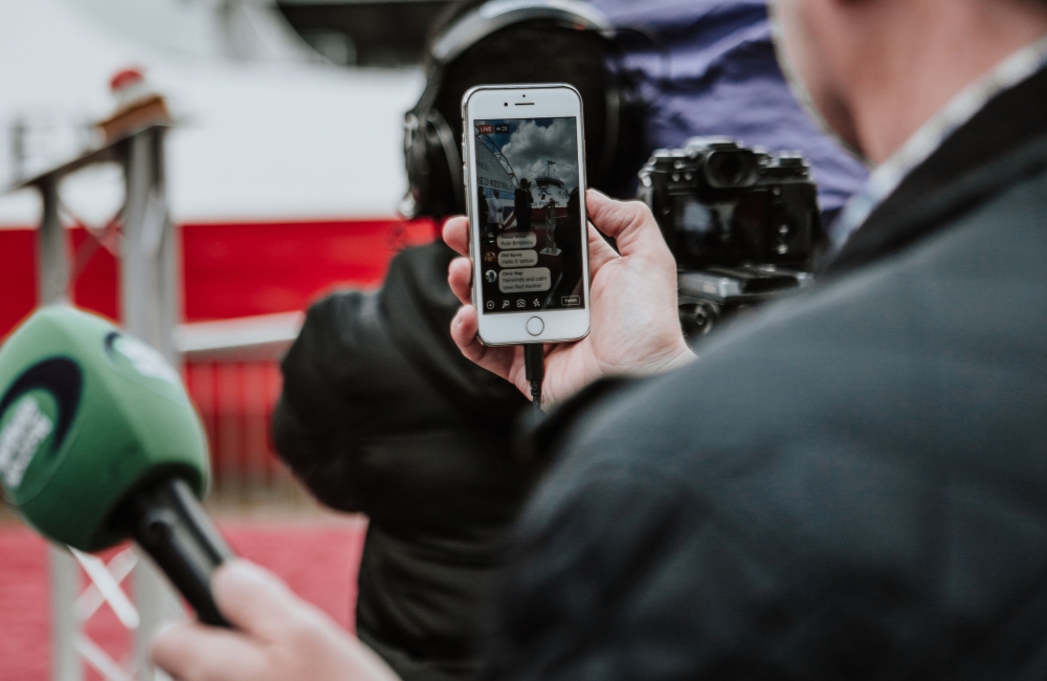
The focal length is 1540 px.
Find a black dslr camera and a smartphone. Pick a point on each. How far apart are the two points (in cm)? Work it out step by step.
Black dslr camera: at (732, 225), depth ≈ 108.4 cm
Smartphone: at (527, 213), depth ≈ 86.6 cm
Difference across the image ≈ 14.5 cm
Depth difference = 108.4 - 86.6 = 21.8 cm
Total distance = sqrt(difference across the image^2 + depth difference^2) = sqrt(14.5^2 + 21.8^2) = 26.2 cm
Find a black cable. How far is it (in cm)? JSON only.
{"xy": [535, 372], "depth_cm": 88.5}
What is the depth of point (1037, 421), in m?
0.540
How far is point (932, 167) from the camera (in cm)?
57.7
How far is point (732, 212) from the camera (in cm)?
108.4
